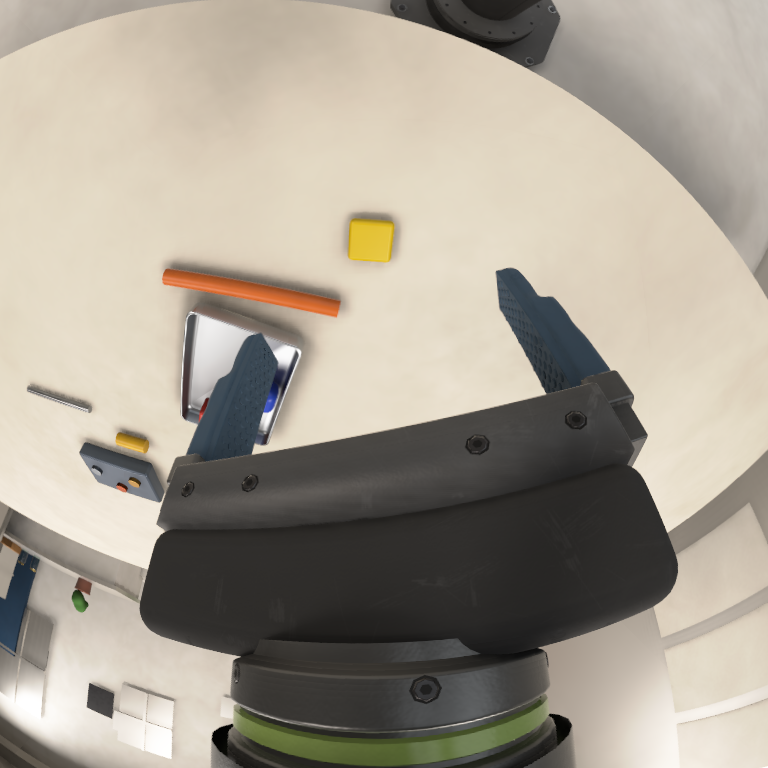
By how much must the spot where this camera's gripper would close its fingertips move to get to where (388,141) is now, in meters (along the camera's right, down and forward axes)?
(0.006, -0.149, 0.054)

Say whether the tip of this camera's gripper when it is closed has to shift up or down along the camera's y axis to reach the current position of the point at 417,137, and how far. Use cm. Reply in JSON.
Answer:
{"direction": "up", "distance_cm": 15.2}

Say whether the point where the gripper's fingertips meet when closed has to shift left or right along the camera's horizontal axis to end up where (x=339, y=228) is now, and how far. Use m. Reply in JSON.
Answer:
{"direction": "left", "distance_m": 0.033}

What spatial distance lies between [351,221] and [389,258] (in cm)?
4.4

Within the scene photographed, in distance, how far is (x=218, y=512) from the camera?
67mm

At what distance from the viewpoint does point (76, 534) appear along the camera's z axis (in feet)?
2.991

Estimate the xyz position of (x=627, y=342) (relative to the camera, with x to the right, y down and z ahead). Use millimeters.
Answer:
(295, -50, 334)

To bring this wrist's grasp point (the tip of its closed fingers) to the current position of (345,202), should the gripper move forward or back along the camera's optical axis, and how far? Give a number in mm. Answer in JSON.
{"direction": "forward", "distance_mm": 86}

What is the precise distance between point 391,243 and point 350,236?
33 mm

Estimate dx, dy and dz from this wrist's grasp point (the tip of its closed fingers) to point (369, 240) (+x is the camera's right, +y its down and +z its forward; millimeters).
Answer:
(-9, -83, 100)

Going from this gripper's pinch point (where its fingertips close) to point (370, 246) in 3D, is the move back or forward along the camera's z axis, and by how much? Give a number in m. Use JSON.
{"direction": "forward", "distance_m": 0.103}

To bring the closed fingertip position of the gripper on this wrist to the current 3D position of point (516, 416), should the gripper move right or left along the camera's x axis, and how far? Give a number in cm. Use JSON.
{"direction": "right", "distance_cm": 2.9}

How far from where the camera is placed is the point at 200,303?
0.284 metres

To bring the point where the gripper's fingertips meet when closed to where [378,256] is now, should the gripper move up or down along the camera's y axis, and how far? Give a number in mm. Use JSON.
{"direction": "up", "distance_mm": 73}

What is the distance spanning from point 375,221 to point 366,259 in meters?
0.033

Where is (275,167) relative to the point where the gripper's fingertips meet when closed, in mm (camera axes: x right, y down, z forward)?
(-81, -136, 62)

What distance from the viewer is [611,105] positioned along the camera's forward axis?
2.095 feet

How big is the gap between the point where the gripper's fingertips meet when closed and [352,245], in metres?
0.132

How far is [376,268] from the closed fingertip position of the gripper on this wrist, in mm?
144

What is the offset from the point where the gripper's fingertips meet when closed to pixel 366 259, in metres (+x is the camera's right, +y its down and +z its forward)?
(-0.012, -0.071, 0.111)
